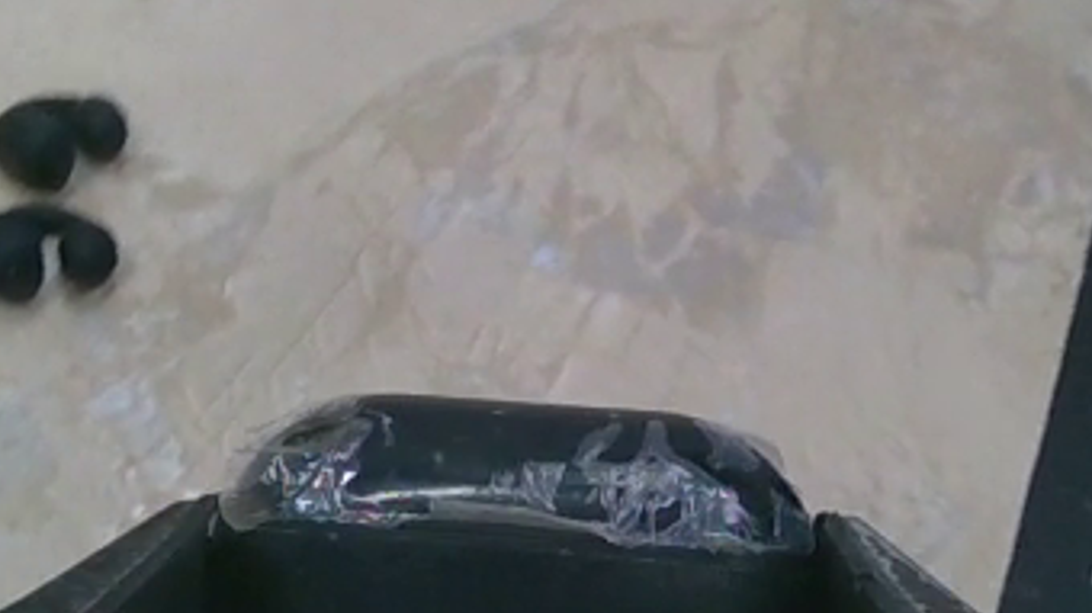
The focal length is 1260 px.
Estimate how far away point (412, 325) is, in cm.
26.3
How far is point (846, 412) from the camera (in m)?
0.285
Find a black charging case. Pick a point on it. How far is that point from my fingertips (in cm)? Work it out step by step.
Where the fingertips would meet: at (516, 560), depth ≈ 14.8 cm
Black charging case: at (509, 585), depth ≈ 12.7 cm
Ahead = object depth − fingertip depth = 12.7 − 14.8 = -2.1 cm
Right of the fingertips ≈ 0.0 cm
Down from the fingertips ≈ -0.1 cm
Total distance = √(ahead² + right² + down²) = √((-2.1)² + 0.0² + (-0.1)²) = 2.1 cm
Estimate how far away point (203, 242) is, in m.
0.258
